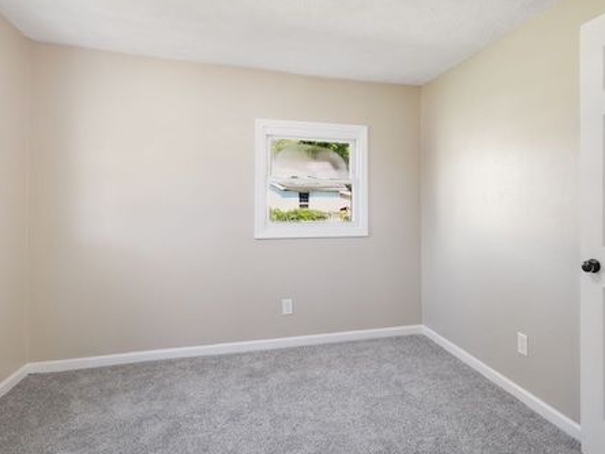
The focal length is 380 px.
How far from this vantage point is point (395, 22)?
7.54 ft

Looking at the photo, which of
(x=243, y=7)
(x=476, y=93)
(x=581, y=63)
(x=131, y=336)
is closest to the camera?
(x=581, y=63)

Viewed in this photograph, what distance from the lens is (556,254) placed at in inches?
78.3

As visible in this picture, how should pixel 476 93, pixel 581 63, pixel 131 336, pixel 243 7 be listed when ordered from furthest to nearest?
pixel 131 336
pixel 476 93
pixel 243 7
pixel 581 63

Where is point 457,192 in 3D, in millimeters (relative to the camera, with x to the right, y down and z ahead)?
(1280, -280, 2957)

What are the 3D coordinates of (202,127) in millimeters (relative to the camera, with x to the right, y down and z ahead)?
(-796, -820, 3204)

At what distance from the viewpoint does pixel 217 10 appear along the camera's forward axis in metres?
2.29

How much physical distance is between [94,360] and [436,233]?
2.92m

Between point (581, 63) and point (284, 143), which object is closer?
point (581, 63)

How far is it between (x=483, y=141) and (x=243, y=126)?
194 cm

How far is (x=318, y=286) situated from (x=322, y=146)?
50.8 inches

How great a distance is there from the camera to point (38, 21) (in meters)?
2.61

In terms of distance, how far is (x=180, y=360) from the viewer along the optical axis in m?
3.19

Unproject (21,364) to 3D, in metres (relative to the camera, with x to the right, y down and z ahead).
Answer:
(-1.94, 0.96, 2.99)

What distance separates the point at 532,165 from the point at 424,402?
5.32 ft

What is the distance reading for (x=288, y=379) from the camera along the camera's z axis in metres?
2.76

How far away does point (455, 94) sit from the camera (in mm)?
2948

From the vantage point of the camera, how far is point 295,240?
134 inches

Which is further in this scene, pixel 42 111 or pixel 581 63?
pixel 42 111

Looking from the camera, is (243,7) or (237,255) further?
(237,255)

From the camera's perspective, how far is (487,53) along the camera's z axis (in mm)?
2534

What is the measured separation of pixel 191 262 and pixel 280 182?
0.99m

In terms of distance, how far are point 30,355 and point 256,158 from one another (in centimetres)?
219
